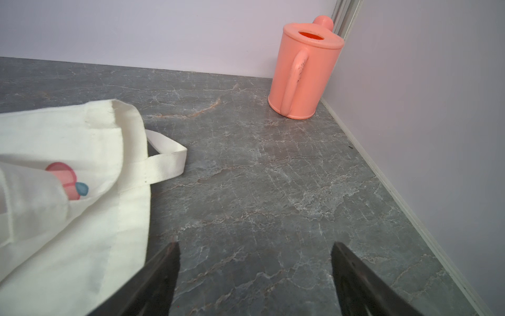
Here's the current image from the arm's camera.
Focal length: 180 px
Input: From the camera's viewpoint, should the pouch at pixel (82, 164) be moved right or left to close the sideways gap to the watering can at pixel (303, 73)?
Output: right
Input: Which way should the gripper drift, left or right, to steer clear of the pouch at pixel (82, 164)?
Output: right
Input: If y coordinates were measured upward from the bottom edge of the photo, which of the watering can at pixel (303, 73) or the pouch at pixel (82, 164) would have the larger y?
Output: the watering can
